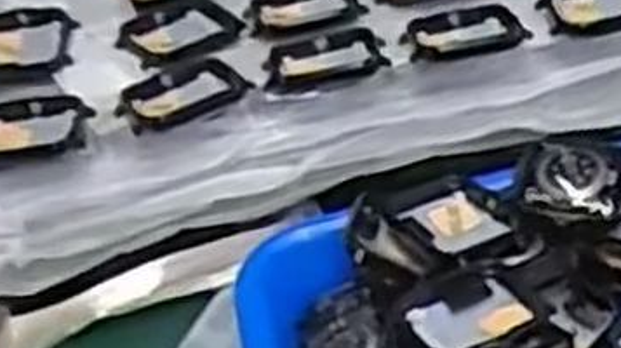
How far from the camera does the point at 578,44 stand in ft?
1.697

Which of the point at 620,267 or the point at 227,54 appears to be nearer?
the point at 620,267

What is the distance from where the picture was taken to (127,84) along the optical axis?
536 millimetres

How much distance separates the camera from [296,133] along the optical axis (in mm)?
516

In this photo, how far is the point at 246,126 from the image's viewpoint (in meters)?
0.519

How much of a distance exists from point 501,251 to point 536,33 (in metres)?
0.107

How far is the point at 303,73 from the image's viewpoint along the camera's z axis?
1.722ft

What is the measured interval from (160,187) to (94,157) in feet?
0.092

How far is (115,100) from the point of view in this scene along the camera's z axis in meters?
0.527

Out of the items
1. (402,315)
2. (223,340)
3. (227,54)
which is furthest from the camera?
(227,54)

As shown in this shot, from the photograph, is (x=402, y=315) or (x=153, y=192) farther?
(x=153, y=192)

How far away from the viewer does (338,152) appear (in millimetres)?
513

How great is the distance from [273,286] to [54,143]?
0.103 meters

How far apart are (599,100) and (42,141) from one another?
0.217m

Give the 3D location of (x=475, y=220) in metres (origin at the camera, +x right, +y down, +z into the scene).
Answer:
(0.059, 0.016, 0.469)

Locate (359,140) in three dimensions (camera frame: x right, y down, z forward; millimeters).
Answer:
(19, -13, 513)

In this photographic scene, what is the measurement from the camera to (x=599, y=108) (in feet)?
1.698

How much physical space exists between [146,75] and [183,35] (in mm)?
33

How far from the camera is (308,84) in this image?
519 millimetres

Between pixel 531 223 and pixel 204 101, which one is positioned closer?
pixel 531 223

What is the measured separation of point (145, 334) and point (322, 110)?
10.9 centimetres

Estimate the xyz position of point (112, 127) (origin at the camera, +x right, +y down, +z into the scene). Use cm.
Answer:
(-7.6, -1.8, 52.3)

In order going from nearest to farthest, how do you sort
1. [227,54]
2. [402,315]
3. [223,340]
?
[402,315], [223,340], [227,54]
